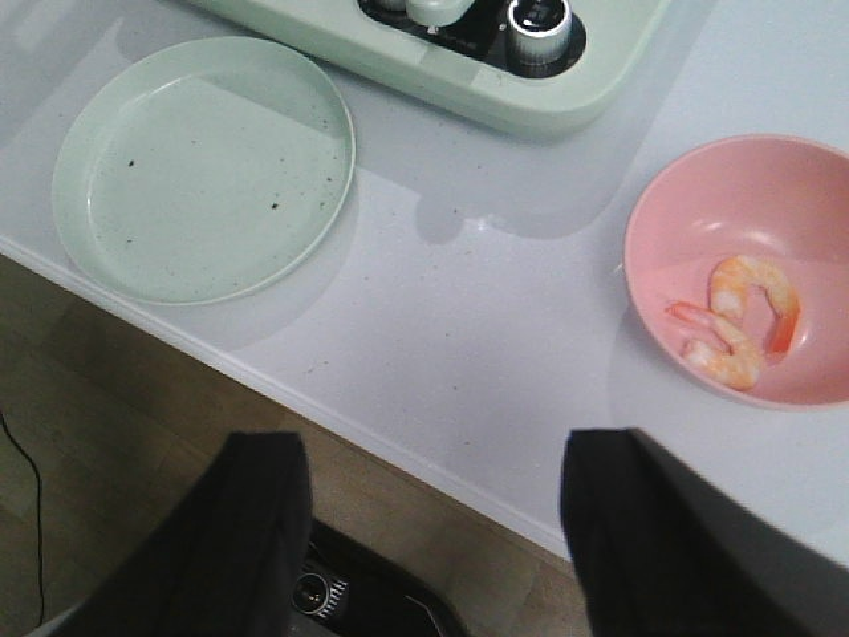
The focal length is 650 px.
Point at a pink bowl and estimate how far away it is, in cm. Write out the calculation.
Location: (743, 201)
Endpoints: (736, 137), (736, 394)
Size in the image = 394 − 137 = 257 px
Real size ≈ 12.3 cm
Depth = focal length × real size ÷ size in the image = 650 × 12.3 ÷ 257 = 31.1 cm
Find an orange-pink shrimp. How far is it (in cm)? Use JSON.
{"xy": [726, 360], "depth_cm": 31.7}
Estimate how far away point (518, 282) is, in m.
0.367
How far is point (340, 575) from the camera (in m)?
0.916
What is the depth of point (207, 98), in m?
0.427
